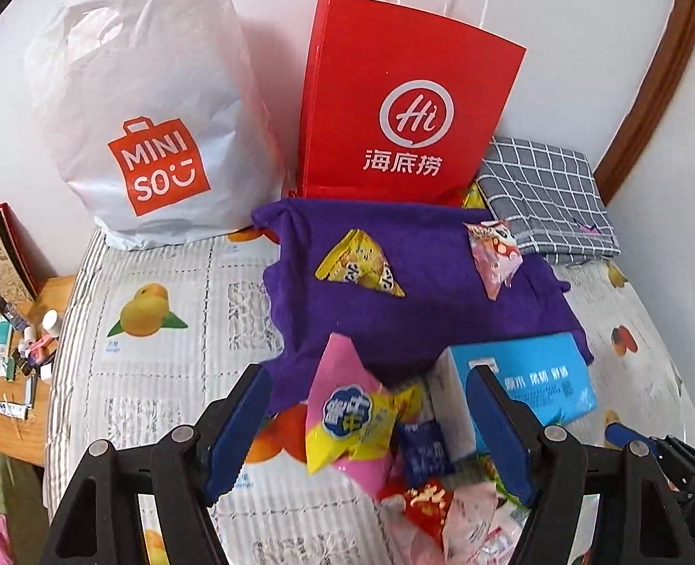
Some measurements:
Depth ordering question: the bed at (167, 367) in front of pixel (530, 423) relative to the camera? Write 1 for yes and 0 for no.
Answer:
0
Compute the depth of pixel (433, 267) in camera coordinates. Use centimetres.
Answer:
36.8
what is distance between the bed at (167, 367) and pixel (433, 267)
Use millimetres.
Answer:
304
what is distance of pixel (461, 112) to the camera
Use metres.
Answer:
0.303
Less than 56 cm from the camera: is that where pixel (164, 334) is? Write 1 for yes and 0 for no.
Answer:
1
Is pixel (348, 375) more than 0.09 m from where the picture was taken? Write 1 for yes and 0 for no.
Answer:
1
